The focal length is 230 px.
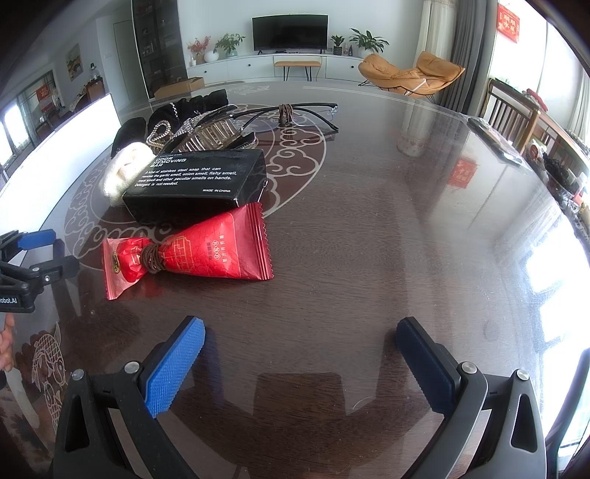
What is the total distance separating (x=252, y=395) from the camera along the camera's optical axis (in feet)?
0.31

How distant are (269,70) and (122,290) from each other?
291.0 cm

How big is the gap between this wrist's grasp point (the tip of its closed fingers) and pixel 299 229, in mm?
58

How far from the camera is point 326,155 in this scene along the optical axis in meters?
0.21

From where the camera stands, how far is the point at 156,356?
7.1cm

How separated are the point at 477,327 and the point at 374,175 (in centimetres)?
15.5

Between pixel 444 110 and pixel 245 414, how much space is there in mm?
632

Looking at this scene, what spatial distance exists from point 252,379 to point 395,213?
15.1cm

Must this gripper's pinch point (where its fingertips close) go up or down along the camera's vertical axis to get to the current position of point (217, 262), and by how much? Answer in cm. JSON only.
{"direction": "up", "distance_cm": 3.1}

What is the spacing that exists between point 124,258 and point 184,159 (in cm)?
8.8

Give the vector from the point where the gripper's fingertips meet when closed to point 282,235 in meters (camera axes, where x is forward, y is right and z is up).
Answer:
(0.021, -0.012, 0.048)

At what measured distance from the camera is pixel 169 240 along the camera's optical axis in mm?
118

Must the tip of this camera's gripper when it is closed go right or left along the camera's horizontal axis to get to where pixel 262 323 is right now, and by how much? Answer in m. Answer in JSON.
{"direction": "left", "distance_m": 0.021}

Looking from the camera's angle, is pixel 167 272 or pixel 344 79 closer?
pixel 167 272

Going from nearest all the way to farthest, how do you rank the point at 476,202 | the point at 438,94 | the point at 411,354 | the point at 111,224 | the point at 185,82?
the point at 411,354
the point at 111,224
the point at 476,202
the point at 438,94
the point at 185,82

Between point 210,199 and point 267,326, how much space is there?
0.08 m

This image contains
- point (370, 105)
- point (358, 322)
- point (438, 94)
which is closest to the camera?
point (358, 322)

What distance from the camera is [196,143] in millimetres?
173

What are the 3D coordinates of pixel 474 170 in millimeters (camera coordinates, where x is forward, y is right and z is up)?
(220, 232, 110)

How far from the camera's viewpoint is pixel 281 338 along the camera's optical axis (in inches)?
4.42

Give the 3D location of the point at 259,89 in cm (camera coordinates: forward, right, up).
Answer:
(38.3, -8.4, 34.7)

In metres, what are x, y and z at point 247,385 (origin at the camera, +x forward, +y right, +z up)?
(0.097, -0.026, -0.066)

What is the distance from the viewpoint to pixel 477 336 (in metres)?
0.11

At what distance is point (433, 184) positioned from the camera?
0.630 ft

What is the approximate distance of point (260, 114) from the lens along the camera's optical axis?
235 mm

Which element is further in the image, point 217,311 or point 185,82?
point 185,82

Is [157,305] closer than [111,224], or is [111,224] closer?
[157,305]
